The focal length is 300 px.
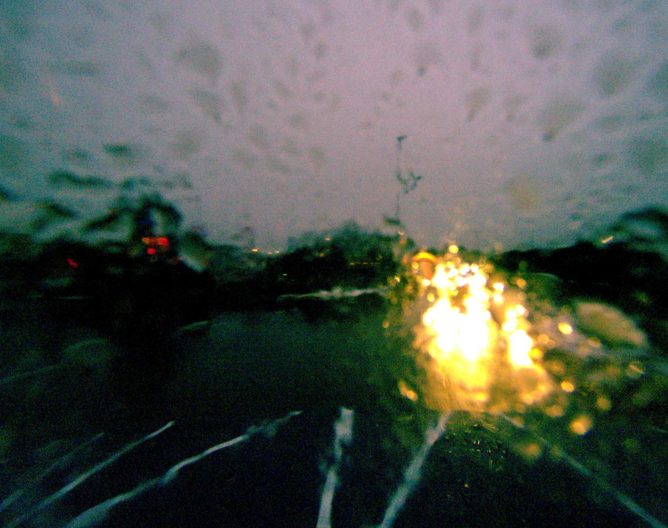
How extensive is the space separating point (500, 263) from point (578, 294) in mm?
17306

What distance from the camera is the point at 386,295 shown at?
14.1 metres

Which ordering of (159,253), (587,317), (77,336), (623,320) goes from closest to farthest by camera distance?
1. (623,320)
2. (587,317)
3. (77,336)
4. (159,253)

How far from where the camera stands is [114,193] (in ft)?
260

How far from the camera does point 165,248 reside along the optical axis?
52.0 feet

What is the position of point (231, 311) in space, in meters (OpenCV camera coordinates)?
(-4.36, 2.03, 13.01)

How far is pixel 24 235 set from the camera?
238 ft

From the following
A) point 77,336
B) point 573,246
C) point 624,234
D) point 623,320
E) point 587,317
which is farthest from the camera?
point 624,234

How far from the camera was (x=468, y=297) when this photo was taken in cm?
1431

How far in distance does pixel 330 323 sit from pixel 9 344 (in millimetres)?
7370

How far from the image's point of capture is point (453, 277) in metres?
14.8

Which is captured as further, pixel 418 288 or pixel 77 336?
pixel 418 288

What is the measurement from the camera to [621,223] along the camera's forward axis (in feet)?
202

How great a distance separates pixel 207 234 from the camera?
33801 millimetres

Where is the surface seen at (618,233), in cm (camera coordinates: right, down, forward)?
(6207, -669, 6145)

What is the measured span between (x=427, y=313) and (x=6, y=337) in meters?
11.5

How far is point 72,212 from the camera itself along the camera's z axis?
21423mm

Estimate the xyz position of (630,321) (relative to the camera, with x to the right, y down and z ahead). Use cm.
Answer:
(623, 121, 592)

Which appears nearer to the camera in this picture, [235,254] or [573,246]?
[573,246]

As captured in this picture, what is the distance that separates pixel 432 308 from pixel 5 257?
313ft

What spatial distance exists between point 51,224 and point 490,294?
1241 inches

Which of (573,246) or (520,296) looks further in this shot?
(573,246)

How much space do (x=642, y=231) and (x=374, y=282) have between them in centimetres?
7243
